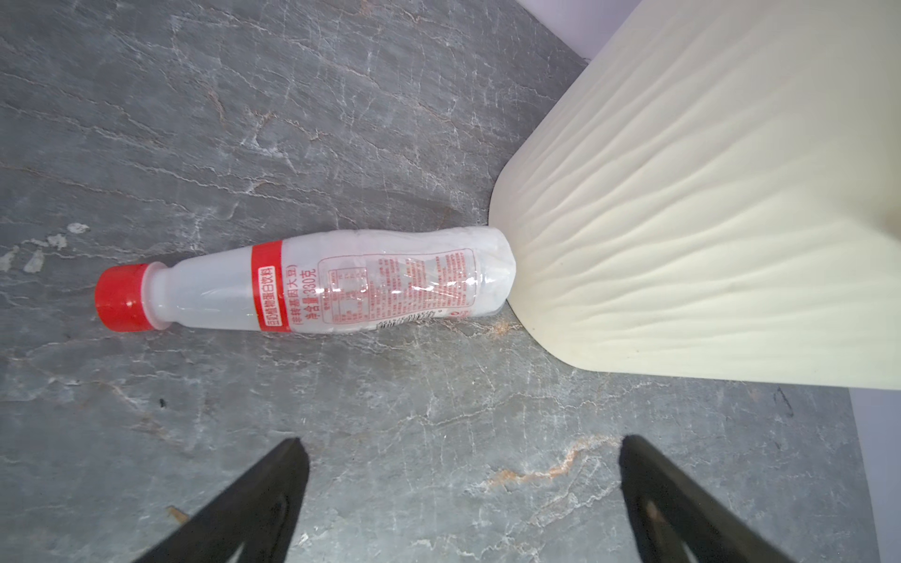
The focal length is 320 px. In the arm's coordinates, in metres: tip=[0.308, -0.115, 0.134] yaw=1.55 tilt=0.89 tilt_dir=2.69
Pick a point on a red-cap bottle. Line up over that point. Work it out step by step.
Red-cap bottle: at (312, 287)
Spot straight below the gripper: (363, 422)
Error right in the image: about -0.041 m
Error up in the image: about 0.064 m
Image right, in the arm's axes = (cos(yaw), sin(yaw)) = (cos(1.55), sin(1.55)) = (0.021, 1.000)
Image up, in the arm's axes = (-sin(yaw), cos(yaw)) = (-1.000, 0.021)
Move = error right * image right + error up * image up = -0.041 * (0.021, 1.000) + 0.064 * (-1.000, 0.021) = (-0.065, -0.040) m
Goal = tip + move = (0.308, -0.115) + (-0.065, -0.040) = (0.243, -0.155) m
Length of the move = sqrt((-0.065)^2 + (-0.040)^2) = 0.076 m
Already lined up (within 0.02 m)? 0.076 >= 0.02, so no
